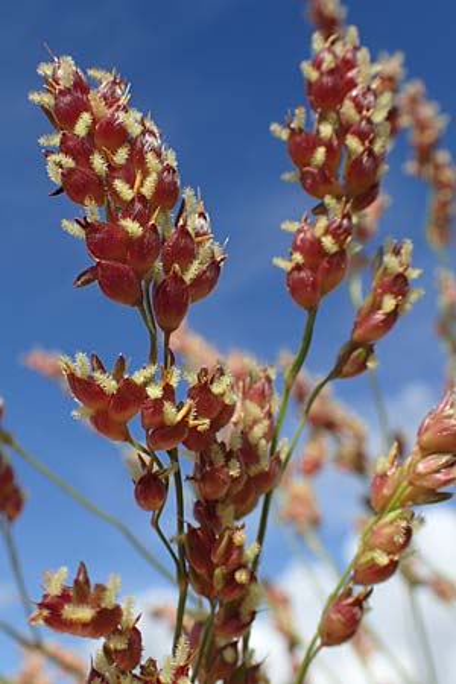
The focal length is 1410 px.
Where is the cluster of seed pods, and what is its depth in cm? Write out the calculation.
Location: (335, 151)
Edges: (313, 309), (341, 8)
Span in the image = sqrt((341 - 313)^2 + (309 - 8)^2) = 302 px
Actual span ≈ 3.3 cm
Depth = focal length * actual span / span in the image = 1410 * 3.3 / 302 = 15.4 cm
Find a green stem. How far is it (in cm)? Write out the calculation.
Location: (280, 424)
Edges: (247, 640), (307, 312)
Span in the image = sqrt((307 - 247)^2 + (640 - 312)^2) = 333 px
Actual span ≈ 3.5 cm
Depth = focal length * actual span / span in the image = 1410 * 3.5 / 333 = 14.8 cm
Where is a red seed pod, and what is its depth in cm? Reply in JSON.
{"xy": [79, 610], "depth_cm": 12.8}
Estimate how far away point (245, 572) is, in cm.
13.2
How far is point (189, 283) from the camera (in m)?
0.132
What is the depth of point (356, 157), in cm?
15.3
